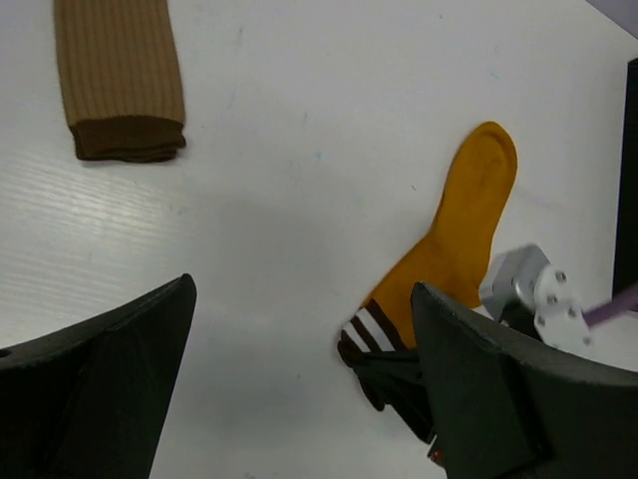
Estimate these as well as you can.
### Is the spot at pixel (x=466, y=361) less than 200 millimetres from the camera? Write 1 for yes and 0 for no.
1

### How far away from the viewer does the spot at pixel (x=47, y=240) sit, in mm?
261 millimetres

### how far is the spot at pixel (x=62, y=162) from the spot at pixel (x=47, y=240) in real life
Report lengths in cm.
5.5 centimetres

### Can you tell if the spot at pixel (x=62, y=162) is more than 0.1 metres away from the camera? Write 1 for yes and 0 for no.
1

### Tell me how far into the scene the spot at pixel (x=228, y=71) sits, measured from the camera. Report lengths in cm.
31.5 centimetres

